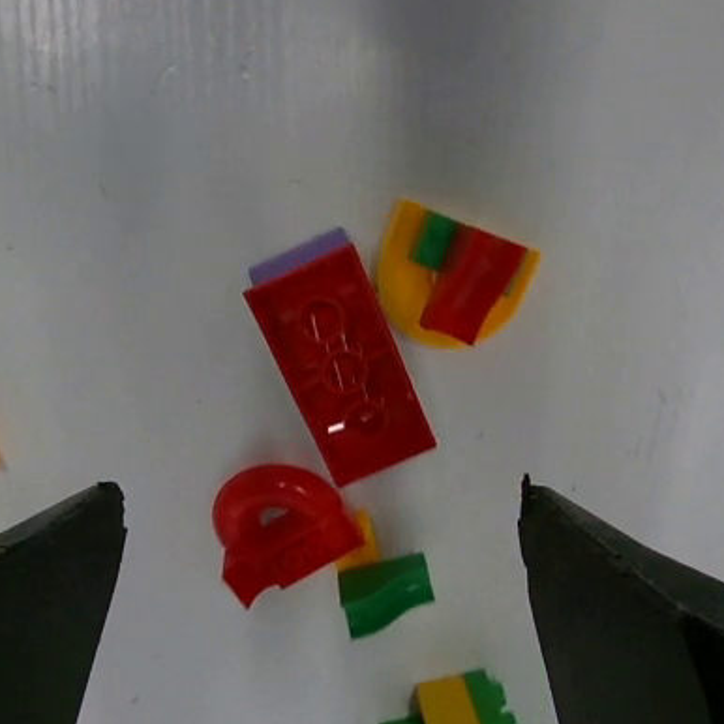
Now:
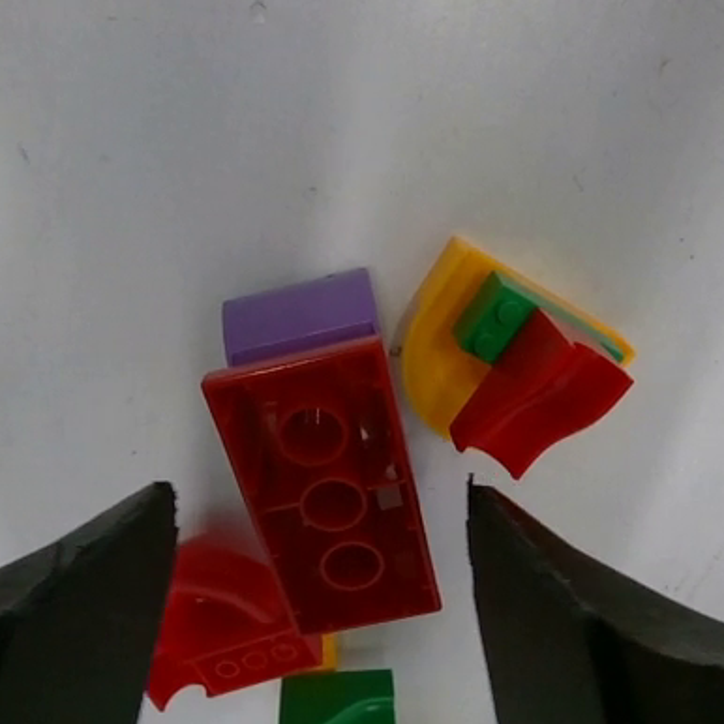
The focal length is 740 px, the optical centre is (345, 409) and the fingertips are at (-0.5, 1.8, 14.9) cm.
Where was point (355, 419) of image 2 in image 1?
[348, 306]
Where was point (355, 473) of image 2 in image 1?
[355, 347]
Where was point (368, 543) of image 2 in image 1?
[374, 401]
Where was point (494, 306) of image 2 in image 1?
[429, 227]
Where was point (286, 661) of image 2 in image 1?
[336, 545]
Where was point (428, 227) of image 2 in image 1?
[379, 196]
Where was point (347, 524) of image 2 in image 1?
[357, 387]
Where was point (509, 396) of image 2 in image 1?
[451, 283]
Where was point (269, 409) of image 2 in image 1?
[290, 305]
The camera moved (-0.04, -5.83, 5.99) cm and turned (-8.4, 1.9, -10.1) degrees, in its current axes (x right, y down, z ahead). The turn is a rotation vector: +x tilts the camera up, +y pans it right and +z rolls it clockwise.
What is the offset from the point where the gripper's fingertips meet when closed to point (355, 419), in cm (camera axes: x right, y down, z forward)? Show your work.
Match in image 1: (348, 306)
Lens distortion: small
Corrected for the turn = (348, 306) rotated by (8.4, -1.9, 10.1) degrees = (352, 193)
Disparity in y = 193 − 419 = -226 px
Pixels from centre = 193 − 409 = -216 px
Depth = (focal length × move down − pixels from centre × move ahead) / disparity = (740 × (-5.83) − (-216) × 5.99) / (-226) = (-4314.2 − (-1293.84)) / (-226) = -3020.36 / (-226) = 13.4 cm
Right of the camera = (x − centre x) × depth / focal length = (355 − 345) × 13.4 / 740 = 0.2 cm
Down from the camera = (y − centre y) × depth / focal length = (419 − 409) × 13.4 / 740 = 0.2 cm
From the fingertips = (right, down, depth) − fingertips = (0.2, 0.2, 13.4) − (-0.5, 1.8, 14.9) = (0.7, -1.6, -1.5) cm
Between the fingers? no
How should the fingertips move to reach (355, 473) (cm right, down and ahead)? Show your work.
Match in image 1: (355, 347)
Lens distortion: small
Corrected for the turn = (355, 347) rotated by (8.4, -1.9, 10.1) degrees = (351, 237)
Disparity in y = 237 − 473 = -236 px
Pixels from centre = 237 − 409 = -172 px
Depth = (focal length × move down − pixels from centre × move ahead) / disparity = (740 × (-5.83) − (-172) × 5.99) / (-236) = (-4314.2 − (-1030.28)) / (-236) = -3283.92 / (-236) = 13.9 cm
Right of the camera = (x − centre x) × depth / focal length = (355 − 345) × 13.9 / 740 = 0.2 cm
Down from the camera = (y − centre y) × depth / focal length = (473 − 409) × 13.9 / 740 = 1.2 cm
From the fingertips = (right, down, depth) − fingertips = (0.2, 1.2, 13.9) − (-0.5, 1.8, 14.9) = (0.7, -0.6, -1.0) cm
Between the fingers? maybe
